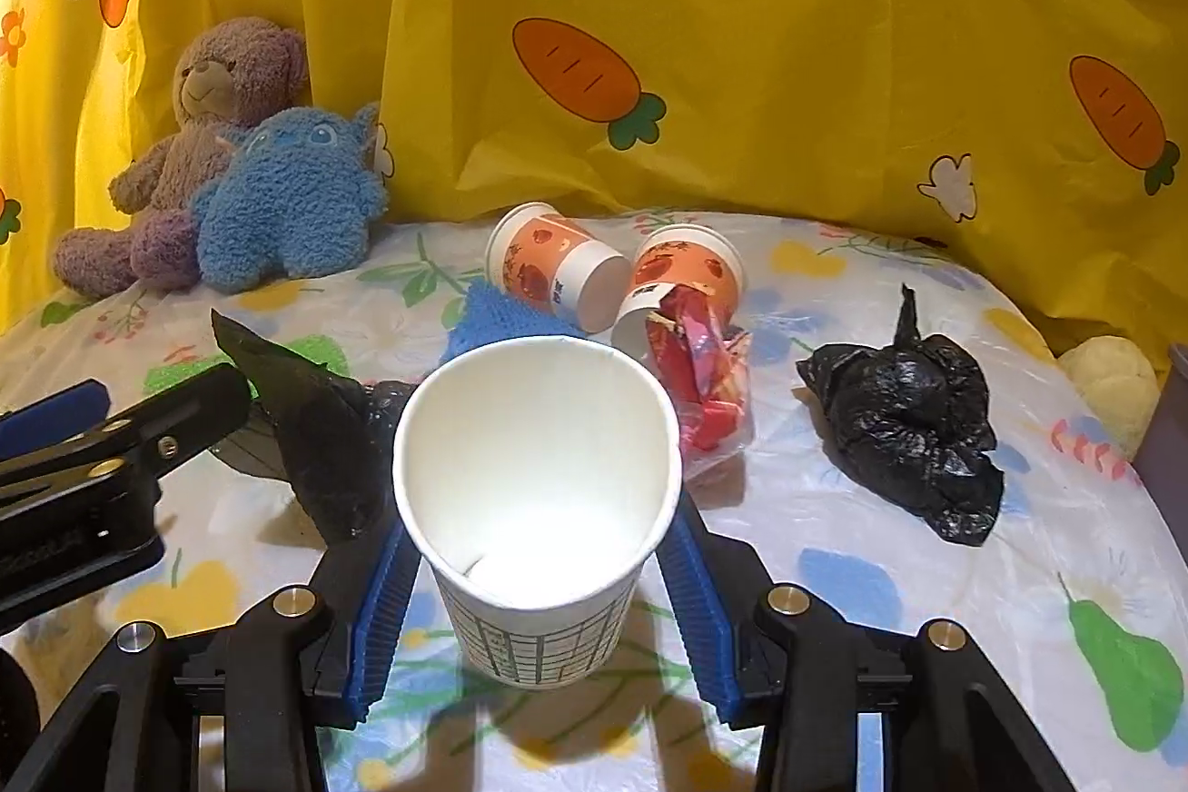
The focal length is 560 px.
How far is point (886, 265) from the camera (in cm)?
37.6
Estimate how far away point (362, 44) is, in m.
0.49
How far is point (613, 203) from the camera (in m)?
0.54
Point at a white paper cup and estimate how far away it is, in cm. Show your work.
Pixel: (543, 258)
Edges: (537, 307), (578, 225)
Size in pixels = sqrt((578 - 537)**2 + (307 - 225)**2) = 92 px
Real size ~ 5.9 cm
Depth = focal length * real size / size in pixels = 560 * 5.9 / 92 = 35.9 cm
